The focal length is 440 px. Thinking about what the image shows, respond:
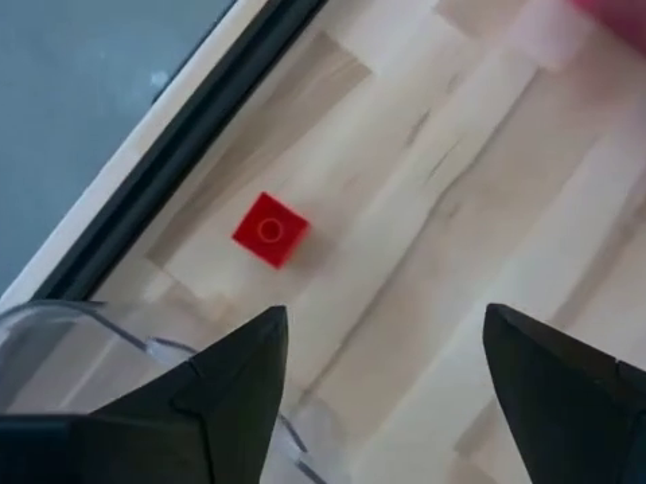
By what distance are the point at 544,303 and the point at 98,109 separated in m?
0.294

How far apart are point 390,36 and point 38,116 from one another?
219 mm

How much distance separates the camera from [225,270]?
26.4cm

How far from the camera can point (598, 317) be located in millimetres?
258

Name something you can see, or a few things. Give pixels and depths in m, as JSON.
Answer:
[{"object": "small red block", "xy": [272, 229], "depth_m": 0.243}]

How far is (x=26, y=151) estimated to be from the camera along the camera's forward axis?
273 mm

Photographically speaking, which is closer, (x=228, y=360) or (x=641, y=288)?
(x=228, y=360)

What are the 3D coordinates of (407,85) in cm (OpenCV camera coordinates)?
(5.1, -9.5, 26.3)

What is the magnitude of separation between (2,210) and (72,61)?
0.327 feet

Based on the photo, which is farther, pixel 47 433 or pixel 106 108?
pixel 106 108

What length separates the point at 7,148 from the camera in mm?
275

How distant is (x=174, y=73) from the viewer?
10.28 inches

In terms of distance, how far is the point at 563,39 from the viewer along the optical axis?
0.261 m

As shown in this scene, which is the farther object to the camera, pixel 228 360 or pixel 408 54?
pixel 408 54

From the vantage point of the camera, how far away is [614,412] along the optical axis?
0.195ft

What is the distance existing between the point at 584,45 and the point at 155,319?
0.311m

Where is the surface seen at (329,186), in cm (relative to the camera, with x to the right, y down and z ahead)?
(0.4, -3.3, 26.3)

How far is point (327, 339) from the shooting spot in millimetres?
261
